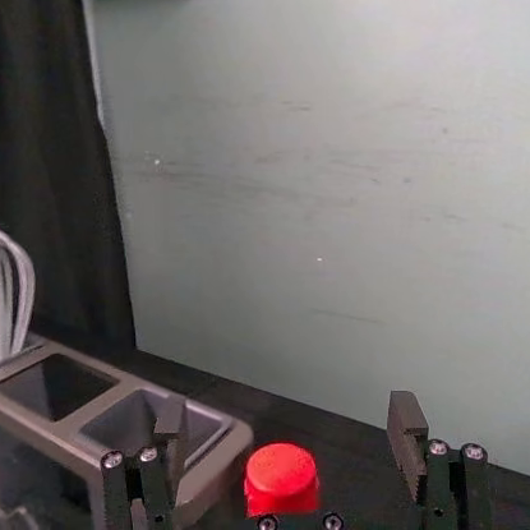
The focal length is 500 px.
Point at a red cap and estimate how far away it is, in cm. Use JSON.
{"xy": [280, 479], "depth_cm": 20.0}
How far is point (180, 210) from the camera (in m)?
0.923
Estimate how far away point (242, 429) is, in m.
0.244
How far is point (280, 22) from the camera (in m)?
0.729
